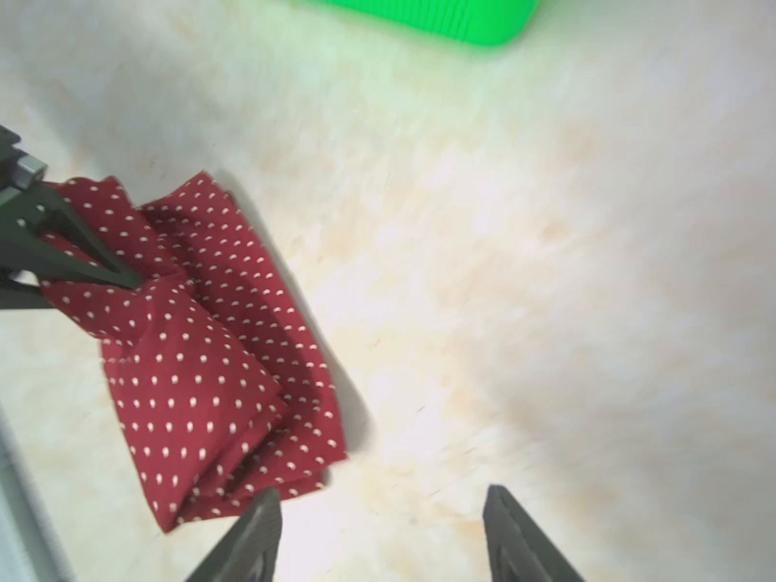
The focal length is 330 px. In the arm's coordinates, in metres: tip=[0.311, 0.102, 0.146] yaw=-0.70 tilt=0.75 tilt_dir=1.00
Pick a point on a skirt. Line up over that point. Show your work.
Skirt: pixel (210, 353)
Spot straight below the gripper: (412, 436)
Error right in the image ≈ -0.123 m
Error up in the image ≈ 0.047 m
Image right, in the arm's axes = (cos(yaw), sin(yaw)) = (cos(-0.70), sin(-0.70)) = (0.765, -0.644)
Image up, in the arm's axes = (-sin(yaw), cos(yaw)) = (0.644, 0.765)
Move = error right × image right + error up × image up = -0.123 × (0.765, -0.644) + 0.047 × (0.644, 0.765) = (-0.064, 0.115) m
Goal = tip + move = (0.311, 0.102) + (-0.064, 0.115) = (0.247, 0.217) m
Length of the move = √((-0.064)² + 0.115²) = 0.132 m
Lined up before moving (within 0.02 m)? 0.132 ≥ 0.02, so no
